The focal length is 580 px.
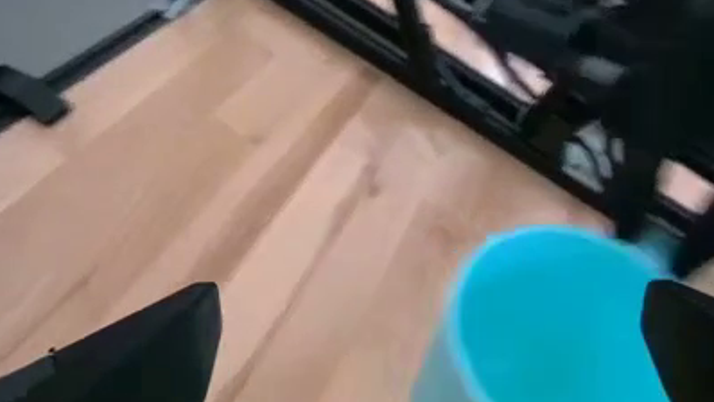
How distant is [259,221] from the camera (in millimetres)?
436

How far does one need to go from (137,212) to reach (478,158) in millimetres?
329

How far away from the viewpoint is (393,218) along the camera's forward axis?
0.490 m

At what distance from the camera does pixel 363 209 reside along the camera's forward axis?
48.2 centimetres

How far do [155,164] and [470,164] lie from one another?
296 mm

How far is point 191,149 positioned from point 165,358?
38.5cm

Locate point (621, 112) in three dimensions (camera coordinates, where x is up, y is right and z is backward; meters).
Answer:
(0.031, 0.093, -0.200)

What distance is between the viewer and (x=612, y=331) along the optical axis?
214mm

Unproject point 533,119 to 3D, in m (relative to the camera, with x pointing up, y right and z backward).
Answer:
(0.083, 0.181, -0.589)

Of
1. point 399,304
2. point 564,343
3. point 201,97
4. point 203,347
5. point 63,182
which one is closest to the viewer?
point 203,347

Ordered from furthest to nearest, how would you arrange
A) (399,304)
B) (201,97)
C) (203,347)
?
(201,97)
(399,304)
(203,347)

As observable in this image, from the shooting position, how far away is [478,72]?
63.6cm

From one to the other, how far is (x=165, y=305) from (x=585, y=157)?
577mm

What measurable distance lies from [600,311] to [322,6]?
47.3cm

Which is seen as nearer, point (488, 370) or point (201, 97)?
point (488, 370)

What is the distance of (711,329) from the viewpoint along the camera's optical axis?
0.278 ft

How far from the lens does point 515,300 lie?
0.223 m

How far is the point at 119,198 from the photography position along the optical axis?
403 mm

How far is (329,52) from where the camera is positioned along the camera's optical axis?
588mm

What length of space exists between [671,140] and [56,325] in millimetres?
330

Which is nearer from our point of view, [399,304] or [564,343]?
[564,343]

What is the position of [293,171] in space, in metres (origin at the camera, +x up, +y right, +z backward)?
(0.024, -0.052, -0.478)

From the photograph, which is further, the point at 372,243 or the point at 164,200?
the point at 372,243
